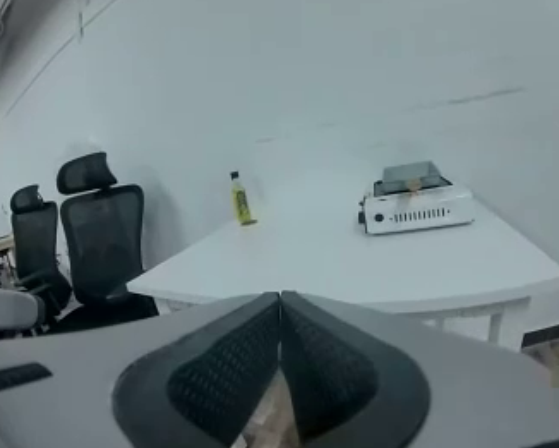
For this image, is the point at x=482, y=210 less than 100 centimetres away from the camera? (yes/no)
=> Yes
Find the stove. Give the pixel, then the depth in centimeters.
=> x=417, y=210, 58.3 centimetres
